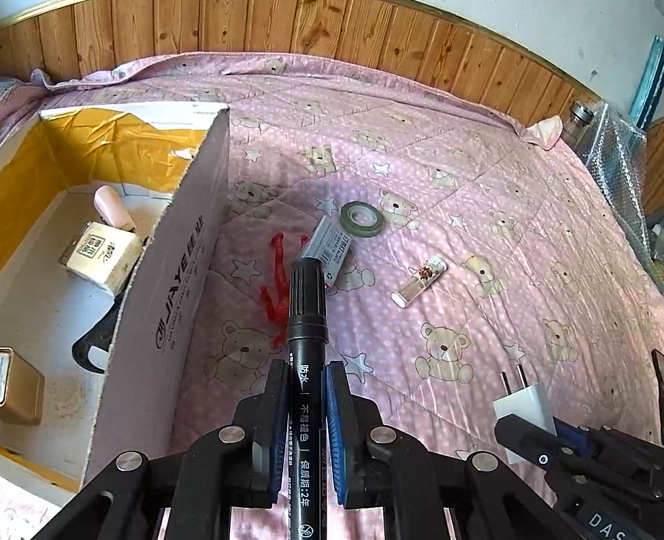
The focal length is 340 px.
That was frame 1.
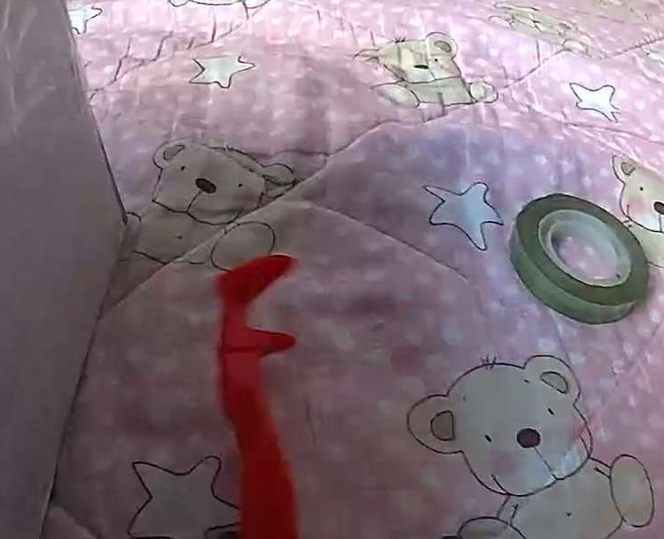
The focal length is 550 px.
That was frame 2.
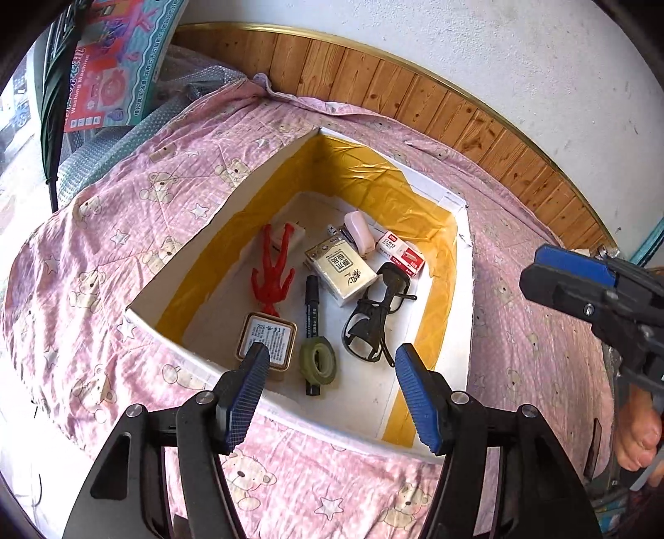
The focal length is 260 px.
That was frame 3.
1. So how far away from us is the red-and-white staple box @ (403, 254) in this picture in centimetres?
35.6 cm.
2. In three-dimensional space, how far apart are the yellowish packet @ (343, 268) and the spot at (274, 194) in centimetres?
11.9 cm.
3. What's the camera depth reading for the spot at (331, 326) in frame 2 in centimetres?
15.1 cm.
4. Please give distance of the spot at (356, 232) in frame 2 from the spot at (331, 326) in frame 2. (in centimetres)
3.6 cm.
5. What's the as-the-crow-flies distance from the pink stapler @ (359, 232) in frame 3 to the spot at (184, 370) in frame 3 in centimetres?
26.3 cm.
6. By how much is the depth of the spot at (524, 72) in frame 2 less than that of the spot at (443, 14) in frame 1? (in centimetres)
26.3 cm.
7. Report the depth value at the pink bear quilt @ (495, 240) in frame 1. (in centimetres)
41.8 cm.
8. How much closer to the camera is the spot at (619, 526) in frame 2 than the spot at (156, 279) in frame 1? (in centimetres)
4.2 cm.
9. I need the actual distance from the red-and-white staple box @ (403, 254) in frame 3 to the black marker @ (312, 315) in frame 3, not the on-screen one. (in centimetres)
16.7 cm.
